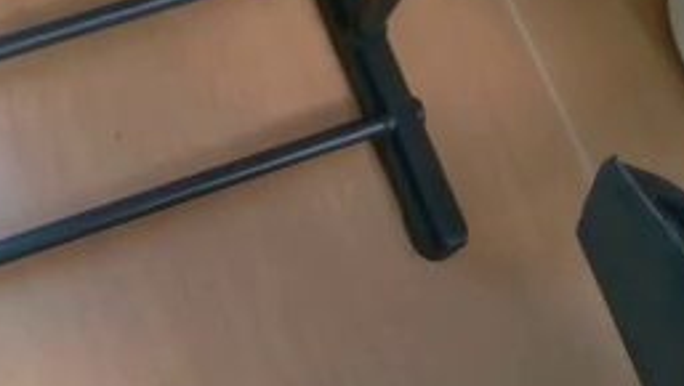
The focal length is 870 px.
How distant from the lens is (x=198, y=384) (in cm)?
70.4

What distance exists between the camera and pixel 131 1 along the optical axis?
2.442 ft

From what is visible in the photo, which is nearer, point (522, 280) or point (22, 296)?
point (22, 296)

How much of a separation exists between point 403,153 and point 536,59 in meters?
0.174

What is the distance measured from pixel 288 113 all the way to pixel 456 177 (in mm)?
159

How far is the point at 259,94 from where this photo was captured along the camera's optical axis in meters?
0.773

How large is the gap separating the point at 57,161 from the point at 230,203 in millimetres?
152

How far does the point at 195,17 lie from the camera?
2.550 ft

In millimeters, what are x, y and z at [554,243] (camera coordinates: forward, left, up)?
(806, -184, -45)

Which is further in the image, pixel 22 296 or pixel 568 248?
pixel 568 248

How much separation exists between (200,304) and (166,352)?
1.93 inches

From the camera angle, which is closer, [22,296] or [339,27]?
[22,296]

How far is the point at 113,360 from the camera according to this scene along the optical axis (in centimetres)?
69.1

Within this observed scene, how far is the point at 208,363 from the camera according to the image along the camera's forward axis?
27.94 inches

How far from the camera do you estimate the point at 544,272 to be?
79.8 cm

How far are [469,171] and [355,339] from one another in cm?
18.4

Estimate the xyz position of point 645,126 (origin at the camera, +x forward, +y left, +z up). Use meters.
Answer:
(0.855, -0.274, 0.061)

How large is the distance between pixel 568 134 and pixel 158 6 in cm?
38.6

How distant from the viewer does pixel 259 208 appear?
75.0 centimetres

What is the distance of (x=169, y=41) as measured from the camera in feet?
2.510

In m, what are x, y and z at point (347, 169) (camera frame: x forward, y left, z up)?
(0.777, -0.003, 0.021)
